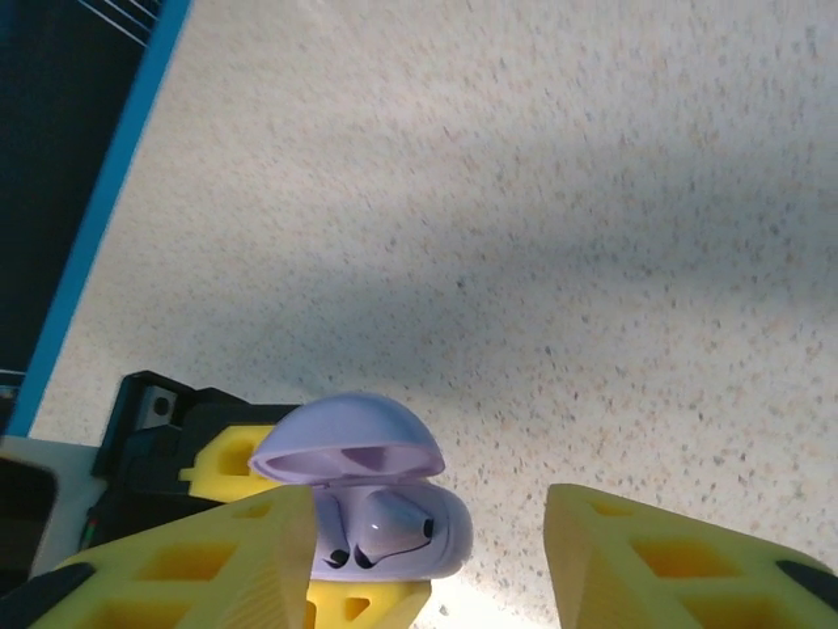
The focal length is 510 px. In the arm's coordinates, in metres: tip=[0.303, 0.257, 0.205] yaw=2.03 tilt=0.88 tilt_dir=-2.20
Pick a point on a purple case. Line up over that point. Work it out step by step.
Purple case: at (368, 455)
Where the gripper would land: (617, 484)
Gap right in the image ≈ -0.022 m
Gap up in the image ≈ 0.011 m
Image right, in the arm's axes = (cos(yaw), sin(yaw)) = (cos(2.03), sin(2.03)) = (-0.443, 0.896)
Image up, in the arm's axes = (-sin(yaw), cos(yaw)) = (-0.896, -0.443)
Move = gap right · image right + gap up · image up = -0.022 · (-0.443, 0.896) + 0.011 · (-0.896, -0.443) = (0.000, -0.025) m
New position = tip + move = (0.303, 0.257) + (0.000, -0.025) = (0.303, 0.232) m
Distance to move = √(0.000² + (-0.025)²) = 0.025 m
Lined up before the move (within 0.02 m)? 0.025 ≥ 0.02, so no
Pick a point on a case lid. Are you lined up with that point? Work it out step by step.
Case lid: at (350, 435)
Where the gripper would land: (617, 484)
Gap right in the image ≈ -0.020 m
Gap up in the image ≈ 0.014 m
Image right, in the arm's axes = (cos(yaw), sin(yaw)) = (cos(2.03), sin(2.03)) = (-0.443, 0.896)
Image up, in the arm's axes = (-sin(yaw), cos(yaw)) = (-0.896, -0.443)
Move = gap right · image right + gap up · image up = -0.020 · (-0.443, 0.896) + 0.014 · (-0.896, -0.443) = (-0.004, -0.024) m
New position = tip + move = (0.303, 0.257) + (-0.004, -0.024) = (0.299, 0.233) m
Distance to move = √((-0.004)² + (-0.024)²) = 0.024 m
Lined up (within 0.02 m)? 0.024 ≥ 0.02, so no
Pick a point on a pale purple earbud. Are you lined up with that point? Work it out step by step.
Pale purple earbud: at (397, 524)
Where the gripper would land: (617, 484)
Gap right in the image ≈ -0.013 m
Gap up in the image ≈ -0.004 m
Image right, in the arm's axes = (cos(yaw), sin(yaw)) = (cos(2.03), sin(2.03)) = (-0.443, 0.896)
Image up, in the arm's axes = (-sin(yaw), cos(yaw)) = (-0.896, -0.443)
Move = gap right · image right + gap up · image up = -0.013 · (-0.443, 0.896) + (-0.004) · (-0.896, -0.443) = (0.009, -0.010) m
New position = tip + move = (0.303, 0.257) + (0.009, -0.010) = (0.312, 0.247) m
Distance to move = √(0.009² + (-0.010)²) = 0.013 m
Lined up (within 0.02 m)? 0.013 < 0.02, so yes
